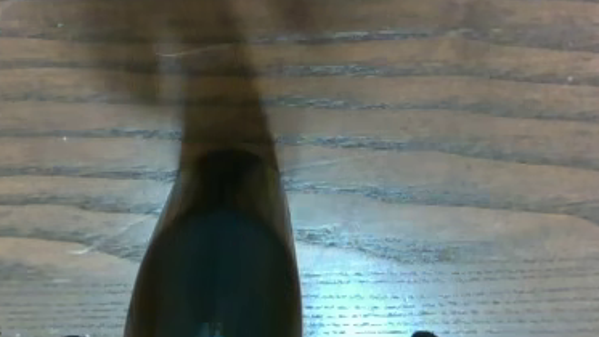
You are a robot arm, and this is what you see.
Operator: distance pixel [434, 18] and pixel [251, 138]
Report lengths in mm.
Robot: 62
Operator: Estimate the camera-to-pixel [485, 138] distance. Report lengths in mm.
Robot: 162
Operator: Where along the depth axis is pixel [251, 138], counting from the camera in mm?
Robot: 157
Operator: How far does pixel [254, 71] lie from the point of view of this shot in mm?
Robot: 151
